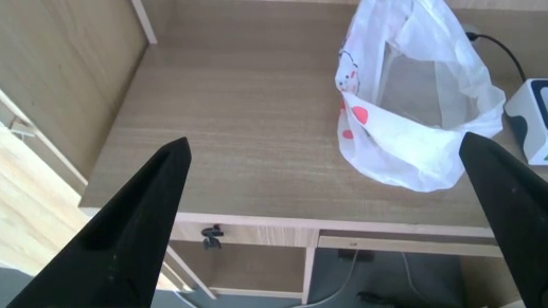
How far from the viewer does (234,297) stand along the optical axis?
1.026m

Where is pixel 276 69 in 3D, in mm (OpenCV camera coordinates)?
(2, -137, 583)

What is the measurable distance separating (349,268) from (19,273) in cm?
101.1

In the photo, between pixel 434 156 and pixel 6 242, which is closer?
pixel 434 156

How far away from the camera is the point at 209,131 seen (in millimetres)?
511

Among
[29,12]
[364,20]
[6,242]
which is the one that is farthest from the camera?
[6,242]

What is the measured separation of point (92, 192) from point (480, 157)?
0.463m

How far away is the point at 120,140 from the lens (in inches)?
20.00

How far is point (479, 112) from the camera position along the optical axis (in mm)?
455

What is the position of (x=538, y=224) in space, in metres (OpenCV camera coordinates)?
(0.067, 0.018, 0.086)

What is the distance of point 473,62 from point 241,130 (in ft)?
1.146

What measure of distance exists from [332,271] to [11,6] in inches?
37.69

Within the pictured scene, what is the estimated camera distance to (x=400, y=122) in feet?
1.304

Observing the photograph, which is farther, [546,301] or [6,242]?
[6,242]

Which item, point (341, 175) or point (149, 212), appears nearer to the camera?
point (149, 212)

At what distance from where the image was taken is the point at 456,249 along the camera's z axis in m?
0.524

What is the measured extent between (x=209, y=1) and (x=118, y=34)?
21.7 centimetres

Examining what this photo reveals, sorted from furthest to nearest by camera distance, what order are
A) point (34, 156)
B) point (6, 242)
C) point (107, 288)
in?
point (6, 242) → point (34, 156) → point (107, 288)

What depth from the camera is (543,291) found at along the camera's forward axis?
0.084 metres

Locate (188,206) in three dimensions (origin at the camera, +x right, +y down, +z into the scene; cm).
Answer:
(-10.7, 6.6, 44.4)

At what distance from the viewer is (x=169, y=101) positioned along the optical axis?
21.59 inches

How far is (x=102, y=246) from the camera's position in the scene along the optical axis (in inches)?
3.43

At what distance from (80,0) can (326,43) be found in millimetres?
371
